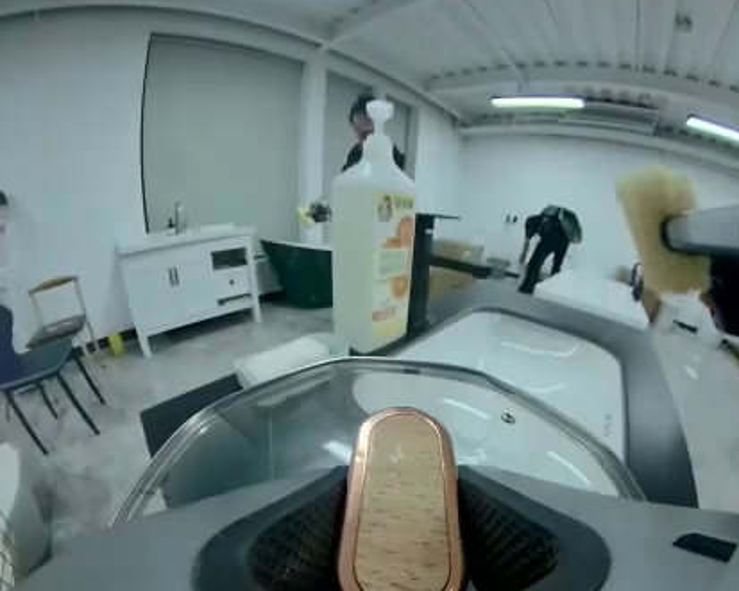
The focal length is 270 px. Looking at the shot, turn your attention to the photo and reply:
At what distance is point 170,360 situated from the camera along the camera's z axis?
1687 millimetres

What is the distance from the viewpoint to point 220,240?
2005 millimetres

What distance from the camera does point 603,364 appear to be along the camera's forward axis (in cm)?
34.6

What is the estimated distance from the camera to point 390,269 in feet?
1.099

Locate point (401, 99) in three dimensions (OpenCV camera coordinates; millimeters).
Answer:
(393, -2749, 3424)

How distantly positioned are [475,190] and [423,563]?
5315 mm

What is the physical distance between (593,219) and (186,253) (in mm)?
5030

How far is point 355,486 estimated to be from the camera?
8.6 centimetres

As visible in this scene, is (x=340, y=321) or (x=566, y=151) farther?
(x=566, y=151)

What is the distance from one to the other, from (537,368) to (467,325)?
0.535ft

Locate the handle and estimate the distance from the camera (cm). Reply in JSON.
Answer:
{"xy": [399, 514], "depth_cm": 7.7}

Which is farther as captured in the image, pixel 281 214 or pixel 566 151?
pixel 566 151

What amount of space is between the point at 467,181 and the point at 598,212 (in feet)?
7.476

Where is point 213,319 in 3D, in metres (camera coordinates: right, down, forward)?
(-1.450, 0.195, 2.368)

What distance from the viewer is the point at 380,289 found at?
0.329 metres

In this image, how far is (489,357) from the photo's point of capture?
38.1cm

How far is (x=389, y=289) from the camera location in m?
0.341

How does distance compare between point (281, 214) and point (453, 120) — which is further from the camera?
point (453, 120)
